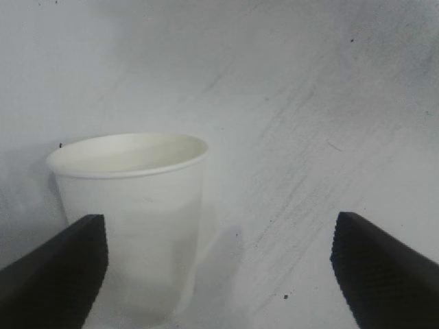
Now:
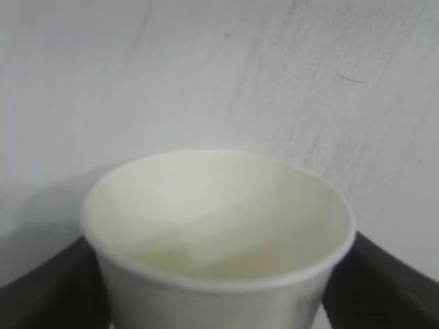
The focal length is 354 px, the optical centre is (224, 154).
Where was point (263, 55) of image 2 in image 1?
[284, 117]
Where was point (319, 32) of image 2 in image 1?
[322, 114]
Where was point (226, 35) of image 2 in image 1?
[266, 99]
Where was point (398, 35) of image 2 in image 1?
[368, 129]
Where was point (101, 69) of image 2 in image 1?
[184, 98]
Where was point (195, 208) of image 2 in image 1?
[214, 201]
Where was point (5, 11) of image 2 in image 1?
[138, 48]
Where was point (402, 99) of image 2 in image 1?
[362, 168]
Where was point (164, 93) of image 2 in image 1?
[218, 123]
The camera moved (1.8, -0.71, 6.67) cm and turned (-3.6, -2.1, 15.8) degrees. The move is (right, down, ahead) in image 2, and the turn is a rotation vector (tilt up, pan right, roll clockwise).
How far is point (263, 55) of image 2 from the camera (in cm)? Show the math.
Same point in image 1: (284, 117)
Lens distortion: small
Without the rotation = (284, 117) rotated by (3.6, 2.1, -15.8) degrees = (282, 77)
Parallax in y = 77 - 55 = 22 px
Pixels from centre = 77 - 154 = -77 px
Depth = (focal length * move down - pixels from centre * move ahead) / parallax = (354 * (-0.71) - (-77) * 6.67) / 22 = (-251.34 - (-513.59)) / 22 = 262.25 / 22 = 11.9 cm
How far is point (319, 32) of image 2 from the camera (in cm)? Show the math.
Same point in image 1: (322, 114)
Lens distortion: small
Without the rotation = (322, 114) rotated by (3.6, 2.1, -15.8) degrees = (319, 63)
Parallax in y = 63 - 32 = 31 px
Pixels from centre = 63 - 154 = -91 px
Depth = (focal length * move down - pixels from centre * move ahead) / parallax = (354 * (-0.71) - (-91) * 6.67) / 31 = (-251.34 - (-606.97)) / 31 = 355.63 / 31 = 11.5 cm
